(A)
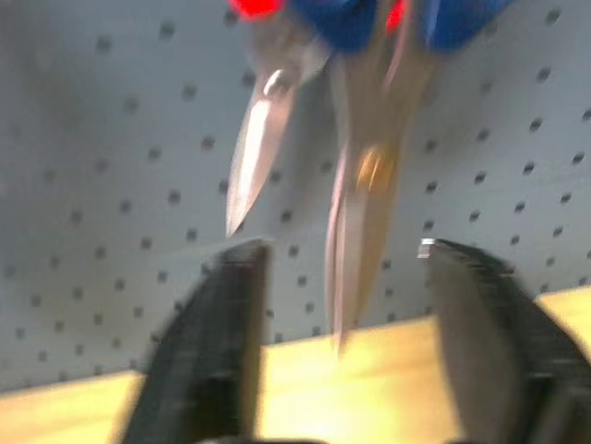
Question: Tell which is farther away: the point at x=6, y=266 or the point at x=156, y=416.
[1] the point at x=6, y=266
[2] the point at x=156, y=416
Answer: 1

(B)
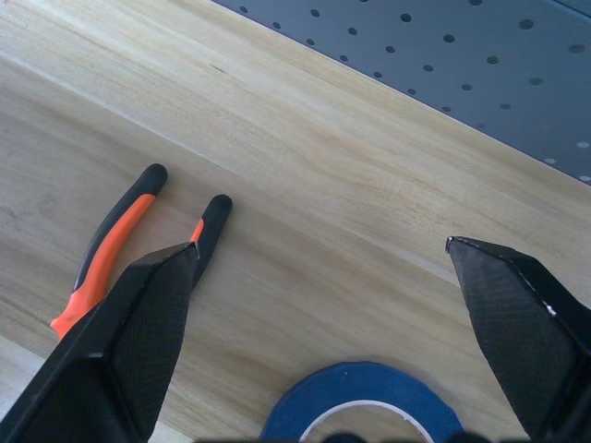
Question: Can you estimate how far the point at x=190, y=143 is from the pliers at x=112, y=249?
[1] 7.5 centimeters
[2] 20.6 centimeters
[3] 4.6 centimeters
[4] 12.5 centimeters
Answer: 1

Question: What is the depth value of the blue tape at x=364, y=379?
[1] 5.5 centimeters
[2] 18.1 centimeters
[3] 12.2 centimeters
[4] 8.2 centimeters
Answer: 2

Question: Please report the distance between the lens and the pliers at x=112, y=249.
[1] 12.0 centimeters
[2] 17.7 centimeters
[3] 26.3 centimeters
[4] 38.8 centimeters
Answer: 2

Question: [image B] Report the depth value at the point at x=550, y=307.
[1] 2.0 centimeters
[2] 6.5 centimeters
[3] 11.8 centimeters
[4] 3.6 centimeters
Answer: 2

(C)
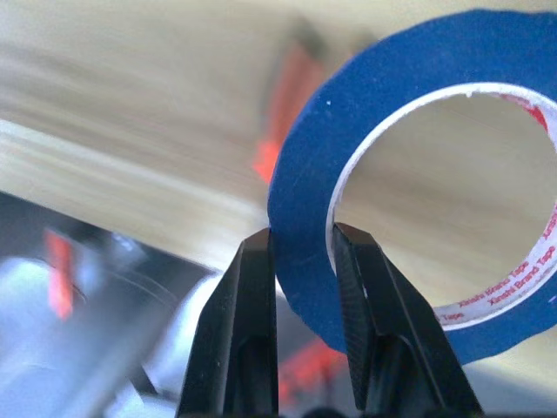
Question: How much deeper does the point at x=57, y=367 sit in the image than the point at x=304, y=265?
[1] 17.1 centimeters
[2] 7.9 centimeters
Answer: 1

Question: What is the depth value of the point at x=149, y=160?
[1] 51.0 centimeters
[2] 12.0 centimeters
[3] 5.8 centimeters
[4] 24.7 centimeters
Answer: 4

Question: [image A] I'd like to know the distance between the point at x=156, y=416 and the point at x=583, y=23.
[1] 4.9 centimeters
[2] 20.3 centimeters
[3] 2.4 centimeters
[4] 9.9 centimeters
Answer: 2

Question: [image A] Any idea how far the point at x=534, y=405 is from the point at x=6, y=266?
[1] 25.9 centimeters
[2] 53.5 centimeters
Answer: 1

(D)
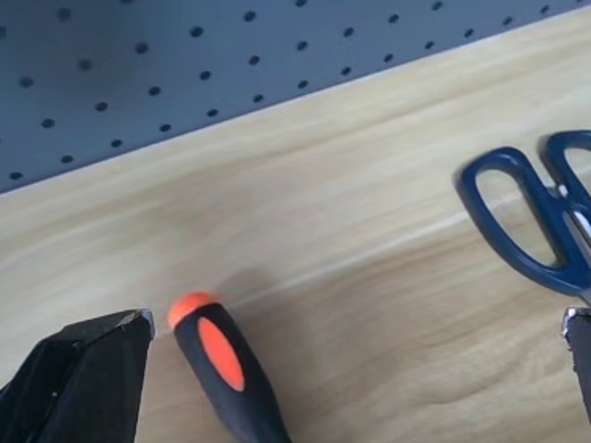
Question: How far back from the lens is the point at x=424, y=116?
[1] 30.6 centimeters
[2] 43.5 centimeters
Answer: 1

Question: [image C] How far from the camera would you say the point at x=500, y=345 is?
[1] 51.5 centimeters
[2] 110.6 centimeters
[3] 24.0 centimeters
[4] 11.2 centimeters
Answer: 4

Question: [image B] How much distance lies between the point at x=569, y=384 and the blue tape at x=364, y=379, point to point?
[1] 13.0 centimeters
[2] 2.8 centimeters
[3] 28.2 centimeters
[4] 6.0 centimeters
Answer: 1

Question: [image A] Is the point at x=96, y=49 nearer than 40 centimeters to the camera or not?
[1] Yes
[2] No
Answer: 1

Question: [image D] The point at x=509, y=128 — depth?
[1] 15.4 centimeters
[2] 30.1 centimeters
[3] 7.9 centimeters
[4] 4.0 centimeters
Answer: 2

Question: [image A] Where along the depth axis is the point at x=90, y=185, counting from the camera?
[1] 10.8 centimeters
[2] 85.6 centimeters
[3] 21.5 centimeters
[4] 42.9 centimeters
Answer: 3

